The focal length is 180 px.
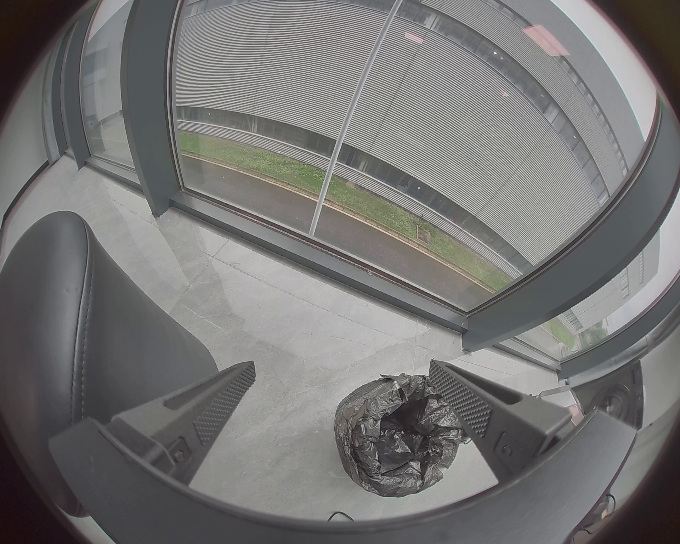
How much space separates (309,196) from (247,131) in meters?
0.278

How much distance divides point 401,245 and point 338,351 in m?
0.397

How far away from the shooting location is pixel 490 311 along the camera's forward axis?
608 mm

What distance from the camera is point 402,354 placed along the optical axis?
23.16 inches

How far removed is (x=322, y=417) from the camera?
413 millimetres

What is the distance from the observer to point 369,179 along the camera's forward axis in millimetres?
456

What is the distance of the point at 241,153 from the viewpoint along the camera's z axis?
1.537ft

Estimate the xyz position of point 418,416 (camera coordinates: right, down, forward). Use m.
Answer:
(0.167, 0.306, 0.309)

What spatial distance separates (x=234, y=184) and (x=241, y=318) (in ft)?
1.534

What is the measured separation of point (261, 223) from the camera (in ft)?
2.130

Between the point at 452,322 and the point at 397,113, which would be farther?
the point at 452,322

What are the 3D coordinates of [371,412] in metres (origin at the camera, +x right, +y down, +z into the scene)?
(0.051, 0.228, 0.253)

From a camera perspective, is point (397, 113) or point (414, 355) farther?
point (414, 355)

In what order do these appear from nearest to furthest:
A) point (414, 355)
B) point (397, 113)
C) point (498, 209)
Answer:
point (397, 113)
point (498, 209)
point (414, 355)

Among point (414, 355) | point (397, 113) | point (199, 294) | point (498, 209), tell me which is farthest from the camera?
point (414, 355)

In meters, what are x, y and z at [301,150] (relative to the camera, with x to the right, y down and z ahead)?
(-0.106, -0.332, 0.435)

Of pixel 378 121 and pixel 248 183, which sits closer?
pixel 378 121

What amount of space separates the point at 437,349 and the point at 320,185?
726 mm

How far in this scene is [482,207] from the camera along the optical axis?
1.333 ft

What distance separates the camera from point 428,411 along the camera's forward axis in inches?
11.88

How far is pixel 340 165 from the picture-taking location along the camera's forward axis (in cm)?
44.6

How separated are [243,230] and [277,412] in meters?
0.594

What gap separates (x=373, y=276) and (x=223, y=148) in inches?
27.30
